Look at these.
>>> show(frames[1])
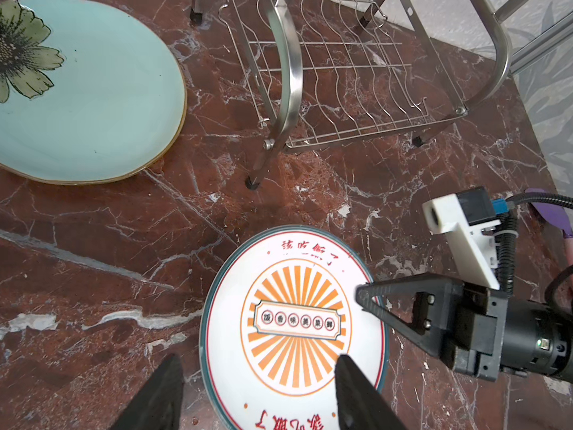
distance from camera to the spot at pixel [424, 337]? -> 25.1 centimetres
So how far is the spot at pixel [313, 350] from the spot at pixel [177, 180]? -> 21.1 centimetres
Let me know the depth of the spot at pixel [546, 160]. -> 69.7 centimetres
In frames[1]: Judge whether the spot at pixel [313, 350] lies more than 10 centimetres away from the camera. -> yes
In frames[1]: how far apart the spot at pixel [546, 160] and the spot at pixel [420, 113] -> 42.4 centimetres
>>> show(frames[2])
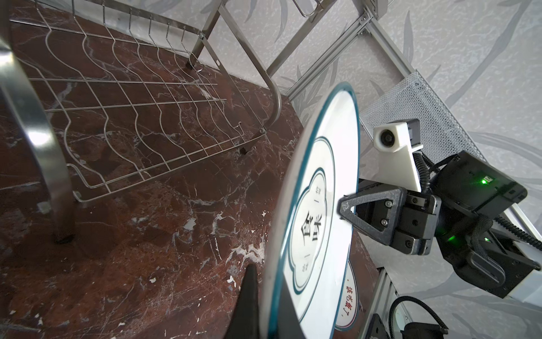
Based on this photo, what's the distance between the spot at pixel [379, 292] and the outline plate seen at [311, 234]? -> 61.4 centimetres
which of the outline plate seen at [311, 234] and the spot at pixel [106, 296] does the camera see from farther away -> the spot at pixel [106, 296]
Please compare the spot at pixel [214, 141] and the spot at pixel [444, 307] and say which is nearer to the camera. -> the spot at pixel [214, 141]
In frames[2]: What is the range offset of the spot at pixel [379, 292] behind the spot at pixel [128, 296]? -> 37.3 centimetres
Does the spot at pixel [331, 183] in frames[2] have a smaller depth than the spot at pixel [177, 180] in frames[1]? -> yes
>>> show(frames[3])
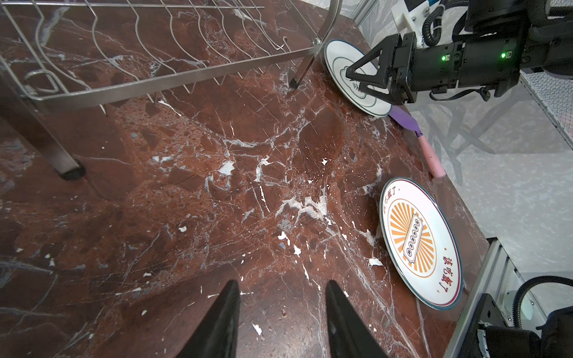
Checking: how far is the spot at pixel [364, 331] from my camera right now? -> 6.5 centimetres
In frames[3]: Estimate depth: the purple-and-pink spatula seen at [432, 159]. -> 47.6 centimetres
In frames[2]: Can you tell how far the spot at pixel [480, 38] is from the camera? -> 50.9 centimetres
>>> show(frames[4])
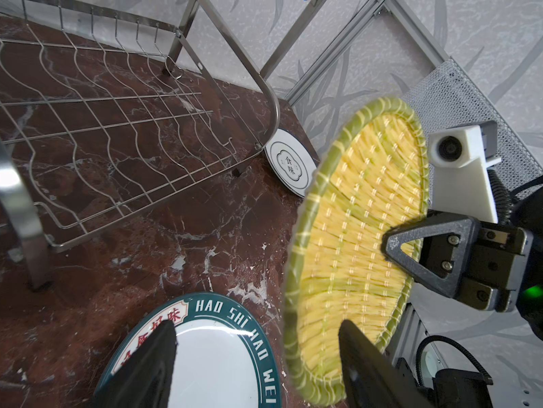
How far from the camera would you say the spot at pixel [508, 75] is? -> 53.2 centimetres
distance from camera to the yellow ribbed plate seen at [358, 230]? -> 16.1 centimetres
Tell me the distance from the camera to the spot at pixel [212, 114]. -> 48.2 centimetres
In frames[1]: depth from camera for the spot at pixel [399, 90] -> 50.0 centimetres
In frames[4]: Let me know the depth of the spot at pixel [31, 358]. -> 17.7 centimetres
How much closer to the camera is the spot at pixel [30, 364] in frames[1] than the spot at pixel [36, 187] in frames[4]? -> 3.4 centimetres
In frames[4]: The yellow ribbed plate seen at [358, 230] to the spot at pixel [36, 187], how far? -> 31.3 centimetres
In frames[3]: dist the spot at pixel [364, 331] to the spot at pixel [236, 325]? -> 5.8 centimetres
